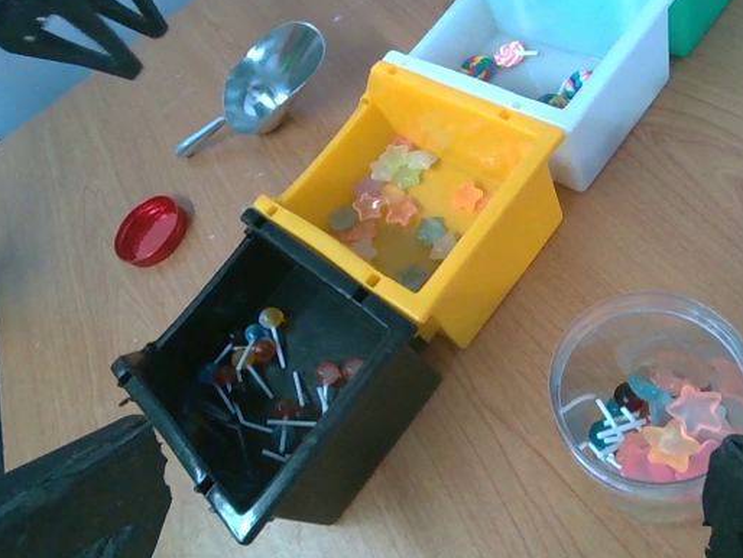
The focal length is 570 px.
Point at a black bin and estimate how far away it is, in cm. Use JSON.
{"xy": [337, 321], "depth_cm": 36.7}
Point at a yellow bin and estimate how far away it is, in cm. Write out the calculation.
Location: (487, 145)
Endpoints: (357, 279), (492, 104)
Size in pixels = sqrt((492 - 357)^2 + (279 - 104)^2) = 221 px
Physical size: about 11.8 cm
Depth = focal length * physical size / size in pixels = 570 * 11.8 / 221 = 30.4 cm
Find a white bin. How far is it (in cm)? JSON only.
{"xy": [591, 10], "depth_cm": 36.0}
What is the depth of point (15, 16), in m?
0.343
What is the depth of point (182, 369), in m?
0.365
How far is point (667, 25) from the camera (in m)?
0.325
